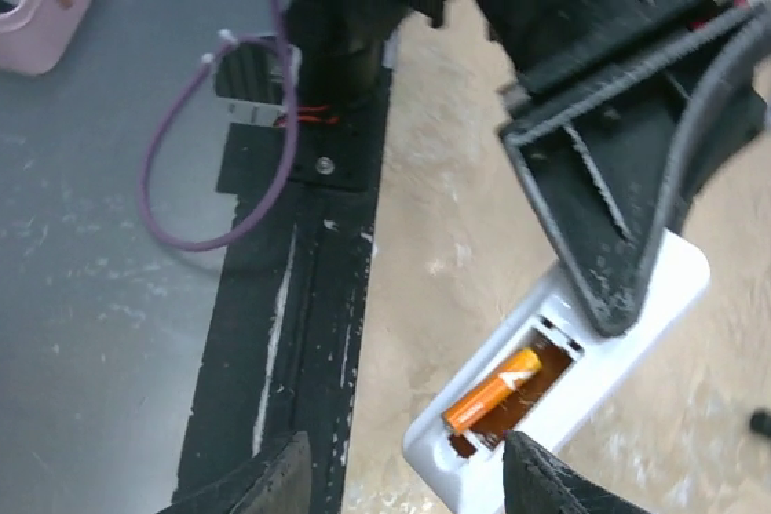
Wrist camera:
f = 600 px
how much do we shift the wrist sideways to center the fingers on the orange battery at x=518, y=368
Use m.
0.040 right
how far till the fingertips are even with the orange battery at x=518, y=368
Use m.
0.061
